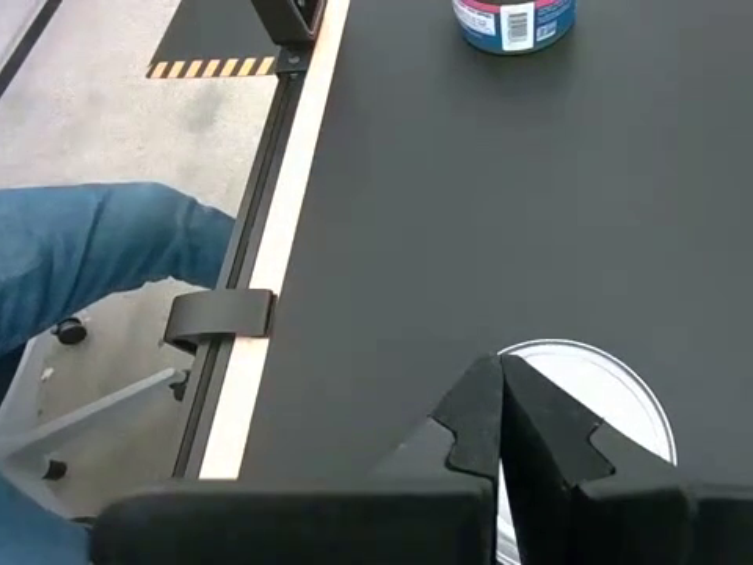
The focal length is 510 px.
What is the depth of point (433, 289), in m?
0.26
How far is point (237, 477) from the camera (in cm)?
23.4
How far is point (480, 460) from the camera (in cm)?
6.3
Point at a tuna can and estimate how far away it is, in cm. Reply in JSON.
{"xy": [509, 25], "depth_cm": 30.3}
